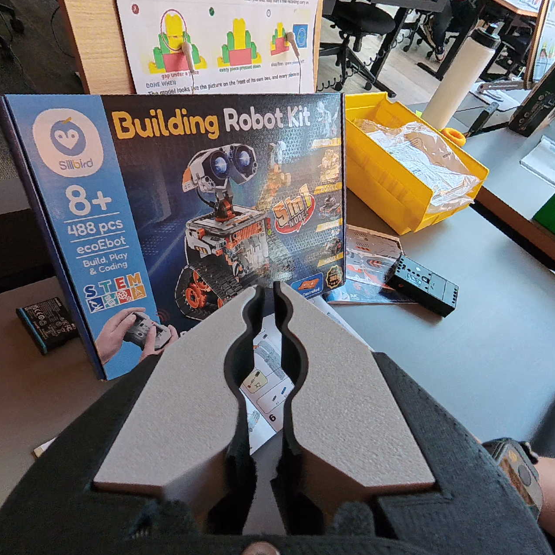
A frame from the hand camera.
deeper of point (382, 395) and point (70, 501): Point (382, 395).
camera-nearest of point (30, 88) and point (338, 476): Point (338, 476).
nearer the camera, point (526, 236) or point (111, 157): Point (111, 157).
point (394, 34) depth value: 305.4 cm.
point-to-point distance point (70, 501)–point (111, 157): 27.5 cm.
distance point (394, 34) to point (382, 395): 364.0 cm.
line length point (526, 236) to point (30, 88): 221.9 cm.
